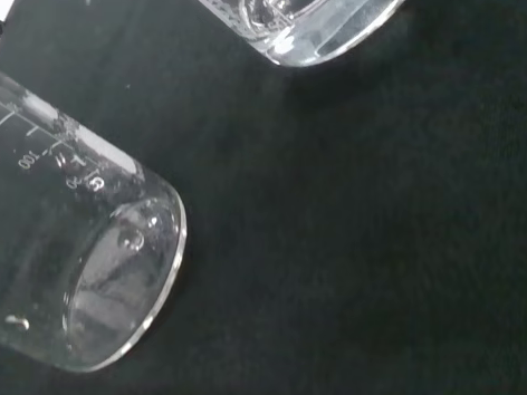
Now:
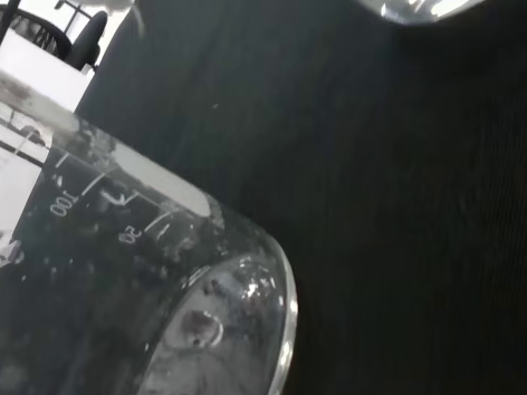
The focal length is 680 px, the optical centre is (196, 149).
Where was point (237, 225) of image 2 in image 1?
[151, 179]
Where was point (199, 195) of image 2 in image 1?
[128, 159]
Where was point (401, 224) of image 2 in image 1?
[251, 180]
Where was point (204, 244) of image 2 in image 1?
[127, 190]
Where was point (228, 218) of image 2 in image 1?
[146, 174]
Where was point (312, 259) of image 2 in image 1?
[196, 201]
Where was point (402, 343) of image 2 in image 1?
[246, 248]
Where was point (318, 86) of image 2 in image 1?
[206, 81]
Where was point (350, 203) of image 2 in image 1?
[222, 166]
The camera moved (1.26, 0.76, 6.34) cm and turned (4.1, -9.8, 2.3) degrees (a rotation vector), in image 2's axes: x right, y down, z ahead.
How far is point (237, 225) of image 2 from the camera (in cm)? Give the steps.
Same point in image 1: (151, 179)
Lens distortion: small
Without the rotation = (151, 179) rotated by (-4.1, 9.8, -2.3) degrees = (270, 228)
Disparity in x = 270 − 237 = 33 px
Pixels from centre = 270 − 196 = 74 px
Depth = (focal length × move right − pixels from centre × move ahead) ÷ disparity = (680 × 1.26 − 74 × 6.34) ÷ 33 = (856.8 − 469.16) ÷ 33 = 387.64 ÷ 33 = 11.7 cm
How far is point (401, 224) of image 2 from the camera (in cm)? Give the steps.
Same point in image 1: (251, 180)
Lens distortion: small
Without the rotation = (251, 180) rotated by (-4.1, 9.8, -2.3) degrees = (374, 226)
Disparity in x = 374 − 401 = -27 px
Pixels from centre = 374 − 196 = 178 px
Depth = (focal length × move right − pixels from centre × move ahead) ÷ disparity = (680 × 1.26 − 178 × 6.34) ÷ (-27) = (856.8 − 1128.52) ÷ (-27) = -271.72 ÷ (-27) = 10.1 cm
